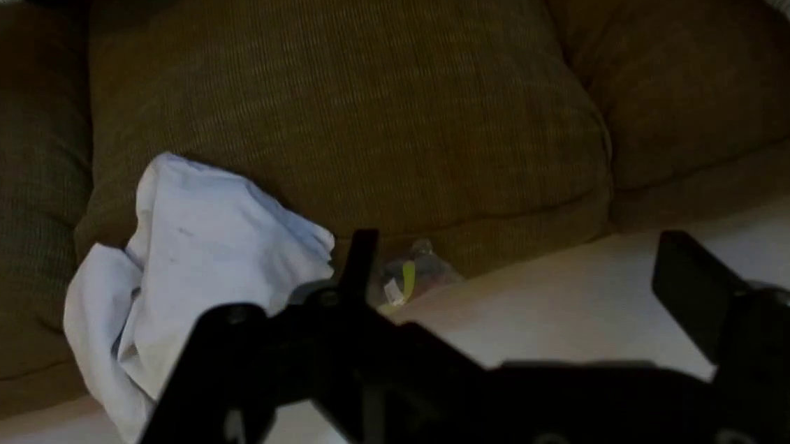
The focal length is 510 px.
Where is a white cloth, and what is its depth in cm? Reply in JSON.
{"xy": [223, 249], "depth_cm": 40.7}
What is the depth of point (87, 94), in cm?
57.8
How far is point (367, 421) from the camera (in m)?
0.10
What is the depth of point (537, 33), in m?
0.53
